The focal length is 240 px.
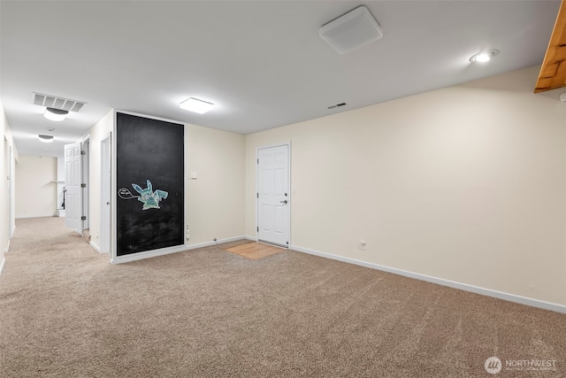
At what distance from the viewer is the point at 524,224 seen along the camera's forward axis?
265cm

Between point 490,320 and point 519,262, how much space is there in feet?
2.78

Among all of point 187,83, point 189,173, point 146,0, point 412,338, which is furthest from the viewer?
point 189,173

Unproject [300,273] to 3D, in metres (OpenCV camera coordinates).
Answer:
(0.25, 1.25, 3.54)

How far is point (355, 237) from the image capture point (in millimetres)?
3986

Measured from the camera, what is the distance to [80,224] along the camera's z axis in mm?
5777

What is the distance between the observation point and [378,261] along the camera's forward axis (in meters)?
3.73

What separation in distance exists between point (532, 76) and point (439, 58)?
111 centimetres

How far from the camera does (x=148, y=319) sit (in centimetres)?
232

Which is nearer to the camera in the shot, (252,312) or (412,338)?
(412,338)

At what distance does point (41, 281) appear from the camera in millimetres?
3172

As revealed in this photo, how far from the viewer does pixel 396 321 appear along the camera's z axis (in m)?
2.28

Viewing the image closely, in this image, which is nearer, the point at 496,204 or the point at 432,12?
the point at 432,12

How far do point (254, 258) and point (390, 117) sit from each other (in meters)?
3.20

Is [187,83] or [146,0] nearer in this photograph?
[146,0]

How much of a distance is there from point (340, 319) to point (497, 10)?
111 inches

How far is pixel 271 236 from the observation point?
17.5 feet

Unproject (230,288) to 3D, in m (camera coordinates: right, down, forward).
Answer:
(-0.66, 1.25, 3.03)

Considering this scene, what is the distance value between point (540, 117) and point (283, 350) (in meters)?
3.47

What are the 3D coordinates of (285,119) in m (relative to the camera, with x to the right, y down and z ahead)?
(0.04, -1.33, 4.65)

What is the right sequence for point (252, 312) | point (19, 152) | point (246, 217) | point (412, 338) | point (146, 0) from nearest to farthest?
point (146, 0) → point (412, 338) → point (252, 312) → point (246, 217) → point (19, 152)

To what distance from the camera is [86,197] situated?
5.67 metres

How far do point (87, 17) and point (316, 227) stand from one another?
4.01 m
